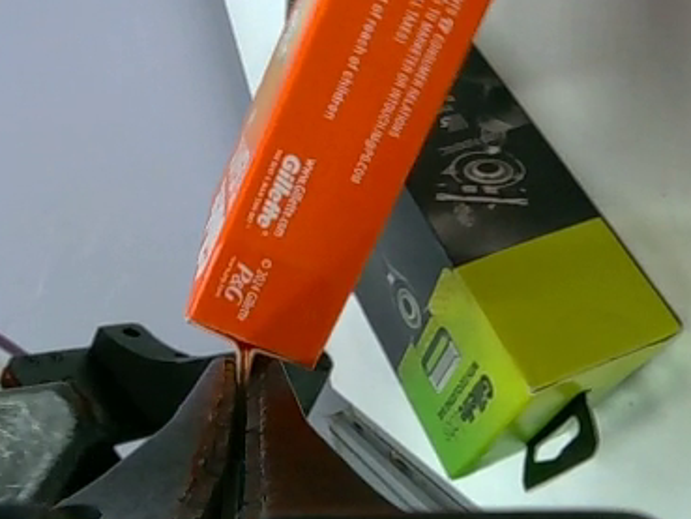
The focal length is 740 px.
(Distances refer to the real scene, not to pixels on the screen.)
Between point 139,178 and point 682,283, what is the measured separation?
47.7 centimetres

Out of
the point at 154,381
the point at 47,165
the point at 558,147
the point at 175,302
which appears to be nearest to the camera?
the point at 558,147

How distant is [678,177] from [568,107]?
0.157 feet

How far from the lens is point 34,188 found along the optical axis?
582 mm

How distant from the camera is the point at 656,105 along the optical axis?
8.37 inches

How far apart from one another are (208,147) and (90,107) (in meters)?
0.10

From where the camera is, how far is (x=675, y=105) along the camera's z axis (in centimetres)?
20.6

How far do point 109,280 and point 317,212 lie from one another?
519 millimetres

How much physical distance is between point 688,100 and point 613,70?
28 millimetres

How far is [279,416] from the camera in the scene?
106 millimetres

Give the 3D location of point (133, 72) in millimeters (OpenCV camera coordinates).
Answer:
(-174, -154, 599)

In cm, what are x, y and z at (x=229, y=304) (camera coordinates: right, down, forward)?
(-2.1, 0.8, 13.3)

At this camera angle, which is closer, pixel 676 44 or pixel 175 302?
pixel 676 44

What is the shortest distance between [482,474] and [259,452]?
33.6 cm

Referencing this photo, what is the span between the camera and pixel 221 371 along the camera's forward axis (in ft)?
0.43

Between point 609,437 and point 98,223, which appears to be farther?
point 98,223

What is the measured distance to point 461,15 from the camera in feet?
0.41

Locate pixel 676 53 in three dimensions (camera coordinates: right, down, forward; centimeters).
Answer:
(8.5, -5.3, 20.1)

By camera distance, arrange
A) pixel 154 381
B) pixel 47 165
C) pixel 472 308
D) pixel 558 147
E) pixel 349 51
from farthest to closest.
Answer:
pixel 47 165 → pixel 154 381 → pixel 558 147 → pixel 472 308 → pixel 349 51

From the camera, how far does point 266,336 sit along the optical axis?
13.5 centimetres

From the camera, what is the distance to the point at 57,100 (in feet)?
1.90

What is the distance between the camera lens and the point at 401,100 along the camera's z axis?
12.8cm

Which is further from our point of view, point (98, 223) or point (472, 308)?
point (98, 223)
